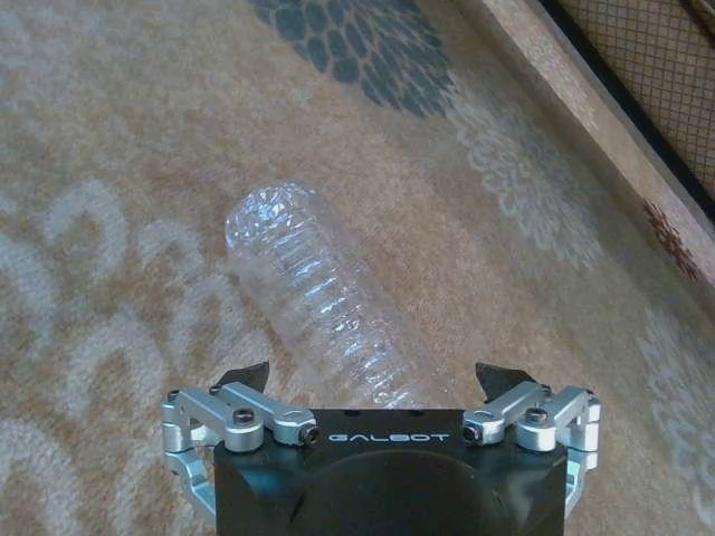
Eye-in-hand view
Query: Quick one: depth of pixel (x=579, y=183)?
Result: Approx. 726 millimeters.
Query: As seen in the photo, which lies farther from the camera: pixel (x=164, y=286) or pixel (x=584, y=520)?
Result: Pixel (x=584, y=520).
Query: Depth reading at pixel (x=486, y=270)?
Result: Approx. 417 millimeters.
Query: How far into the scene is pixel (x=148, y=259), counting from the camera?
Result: Approx. 222 millimeters.
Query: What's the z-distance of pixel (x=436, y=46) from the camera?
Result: Approx. 618 millimeters.
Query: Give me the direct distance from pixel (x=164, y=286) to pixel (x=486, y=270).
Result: Approx. 297 millimeters.
